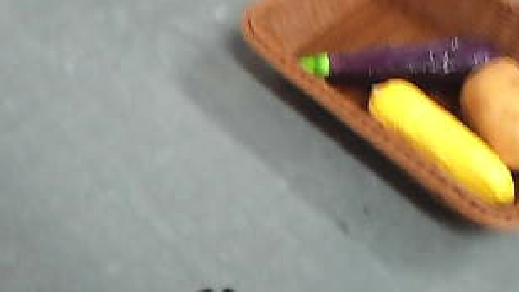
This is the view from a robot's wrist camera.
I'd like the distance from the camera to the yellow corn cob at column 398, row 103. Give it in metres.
0.609 m
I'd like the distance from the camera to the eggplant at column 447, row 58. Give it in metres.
0.649 m
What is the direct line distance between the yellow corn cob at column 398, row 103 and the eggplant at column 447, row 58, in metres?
0.077 m
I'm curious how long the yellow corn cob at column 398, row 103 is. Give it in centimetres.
13.6 cm
